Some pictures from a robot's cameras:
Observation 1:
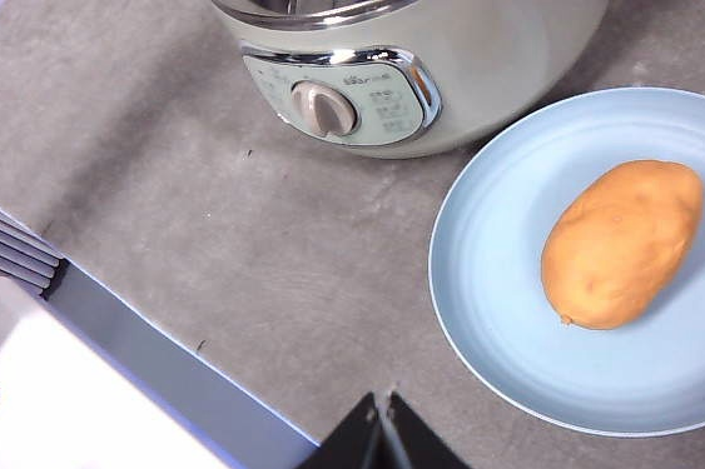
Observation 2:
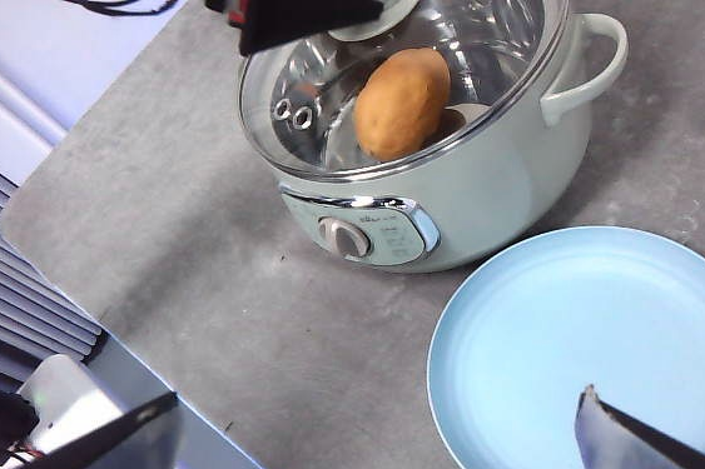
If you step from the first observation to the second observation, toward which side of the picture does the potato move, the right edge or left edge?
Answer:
left edge
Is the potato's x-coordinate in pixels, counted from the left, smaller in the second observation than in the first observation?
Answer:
yes
